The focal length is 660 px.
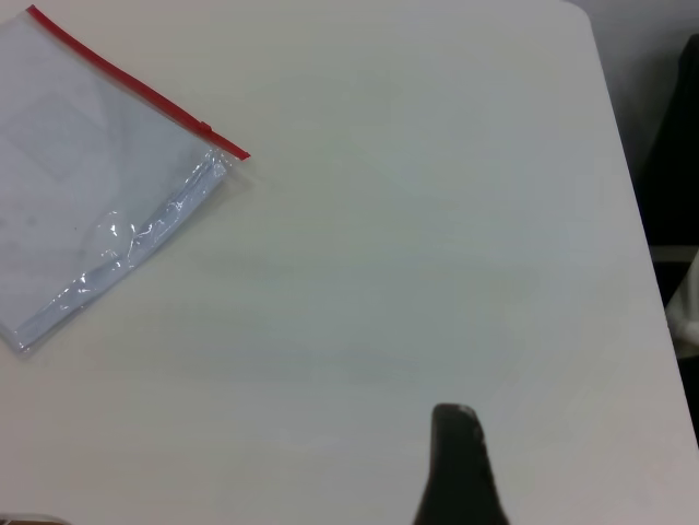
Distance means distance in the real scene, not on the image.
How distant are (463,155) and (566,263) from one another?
137 millimetres

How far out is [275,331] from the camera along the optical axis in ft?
1.676

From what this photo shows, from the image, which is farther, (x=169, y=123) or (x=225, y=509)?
(x=169, y=123)

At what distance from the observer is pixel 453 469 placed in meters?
0.099

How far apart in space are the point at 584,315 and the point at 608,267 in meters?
0.055

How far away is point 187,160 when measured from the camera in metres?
0.590

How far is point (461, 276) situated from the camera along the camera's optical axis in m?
0.547

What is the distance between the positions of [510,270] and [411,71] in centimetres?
24.1

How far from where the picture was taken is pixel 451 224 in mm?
574

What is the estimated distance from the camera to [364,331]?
1.692 feet

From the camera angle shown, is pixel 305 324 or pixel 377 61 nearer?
pixel 305 324

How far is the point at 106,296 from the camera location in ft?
1.699

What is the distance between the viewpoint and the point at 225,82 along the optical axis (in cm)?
64.4

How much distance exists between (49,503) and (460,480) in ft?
1.370

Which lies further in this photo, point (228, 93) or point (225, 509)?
point (228, 93)

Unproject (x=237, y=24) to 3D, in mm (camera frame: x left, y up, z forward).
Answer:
(109, 250, 688)

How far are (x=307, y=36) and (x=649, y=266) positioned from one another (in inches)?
15.61

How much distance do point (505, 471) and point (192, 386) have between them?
23.0 cm

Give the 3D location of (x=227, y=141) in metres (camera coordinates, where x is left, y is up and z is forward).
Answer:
(0.105, 0.115, 0.603)

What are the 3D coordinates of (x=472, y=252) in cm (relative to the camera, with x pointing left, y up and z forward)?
(-10.9, 1.4, 56.1)

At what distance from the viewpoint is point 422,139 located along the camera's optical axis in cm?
62.3
